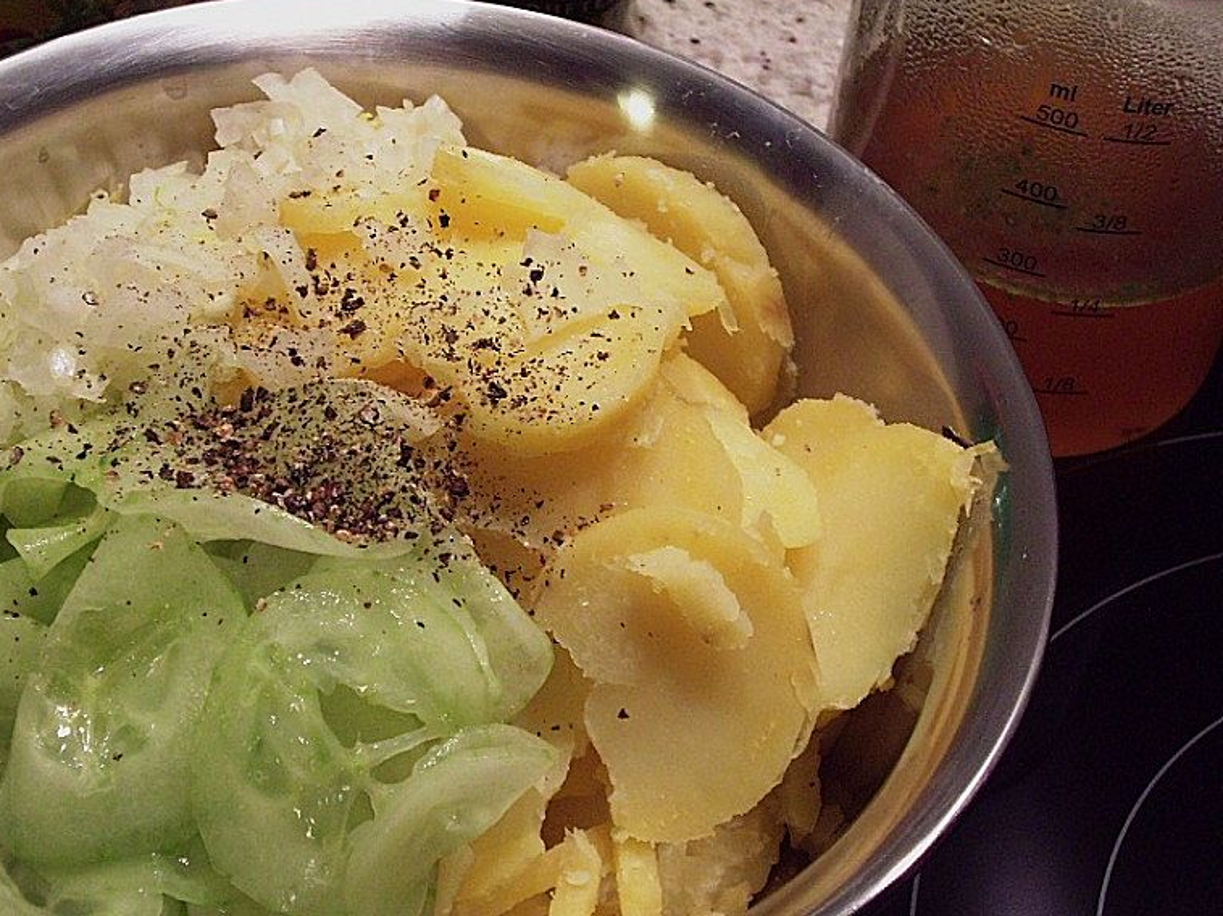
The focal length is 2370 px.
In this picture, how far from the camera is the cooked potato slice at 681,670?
About 15 in
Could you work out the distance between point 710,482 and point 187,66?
About 5 in
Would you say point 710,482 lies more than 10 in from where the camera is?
Yes
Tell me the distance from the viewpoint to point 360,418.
About 15 in
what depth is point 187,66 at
About 18 in
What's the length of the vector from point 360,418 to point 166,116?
About 4 in
